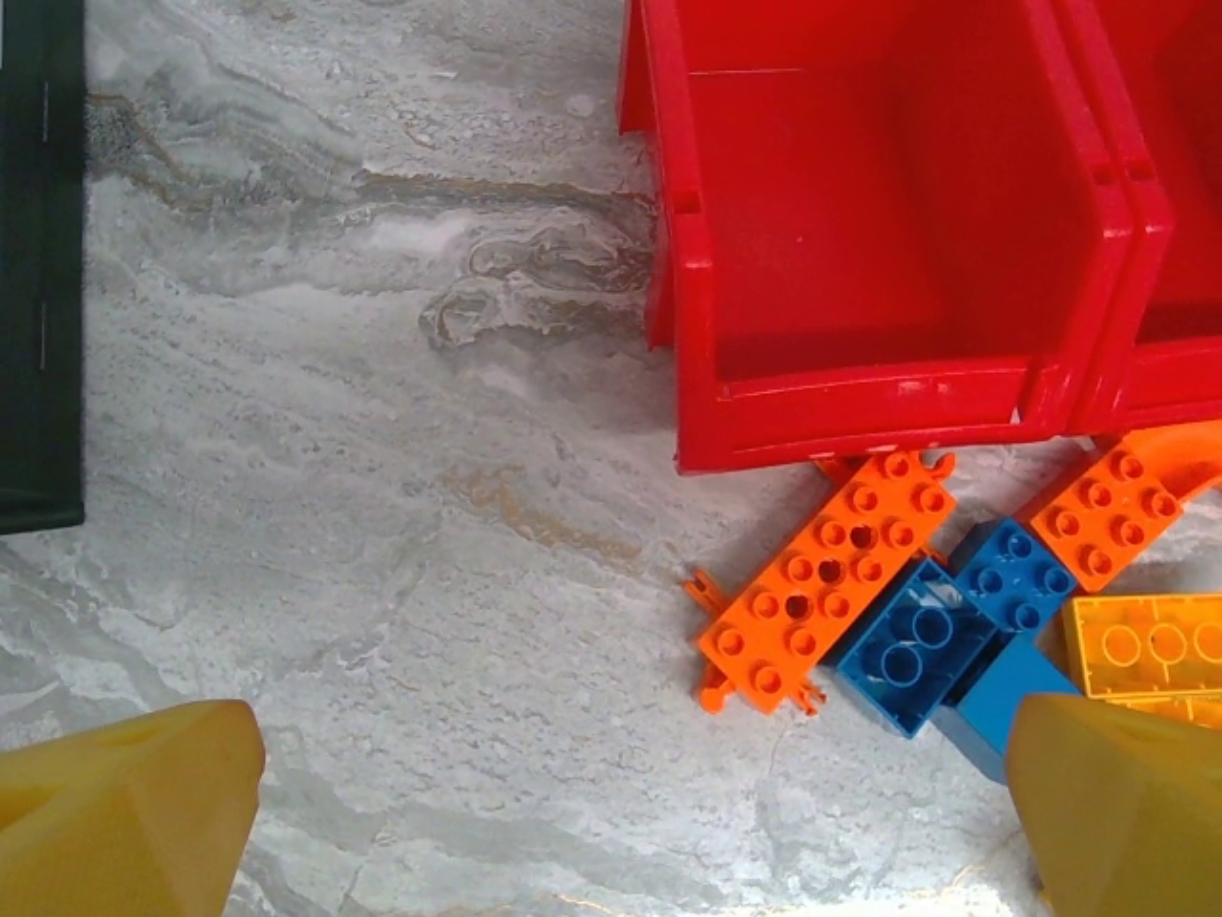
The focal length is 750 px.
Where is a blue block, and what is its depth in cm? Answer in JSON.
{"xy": [919, 639], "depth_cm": 23.4}
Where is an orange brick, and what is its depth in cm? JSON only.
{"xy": [1096, 524], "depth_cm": 25.1}
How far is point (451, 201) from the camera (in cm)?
27.7
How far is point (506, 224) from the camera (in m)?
0.277
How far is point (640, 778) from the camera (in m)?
0.240
